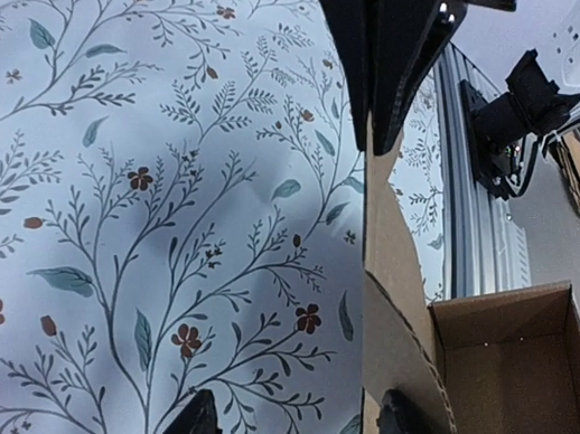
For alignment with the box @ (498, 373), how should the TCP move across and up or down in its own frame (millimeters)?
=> 145 right; 117 down
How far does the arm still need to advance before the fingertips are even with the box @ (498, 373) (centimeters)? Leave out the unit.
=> 10.3
